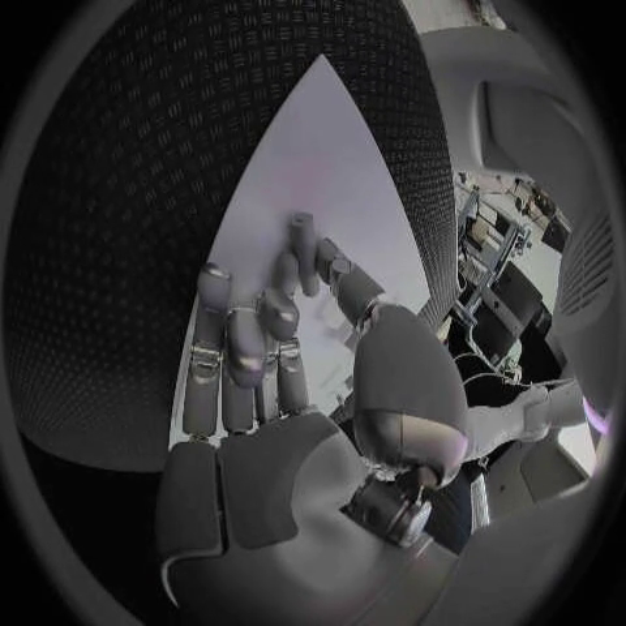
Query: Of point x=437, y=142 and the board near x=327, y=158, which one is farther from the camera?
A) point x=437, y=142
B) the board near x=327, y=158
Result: A)
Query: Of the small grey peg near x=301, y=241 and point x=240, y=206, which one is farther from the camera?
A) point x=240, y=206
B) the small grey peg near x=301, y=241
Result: B)
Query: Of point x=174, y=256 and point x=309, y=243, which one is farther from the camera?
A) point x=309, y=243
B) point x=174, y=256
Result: A)
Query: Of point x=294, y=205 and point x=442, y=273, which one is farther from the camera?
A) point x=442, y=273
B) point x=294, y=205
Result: A)
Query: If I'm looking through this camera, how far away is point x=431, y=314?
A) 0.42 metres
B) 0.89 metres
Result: A)
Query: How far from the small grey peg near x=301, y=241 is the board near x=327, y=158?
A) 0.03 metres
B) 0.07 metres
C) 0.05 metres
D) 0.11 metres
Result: C)
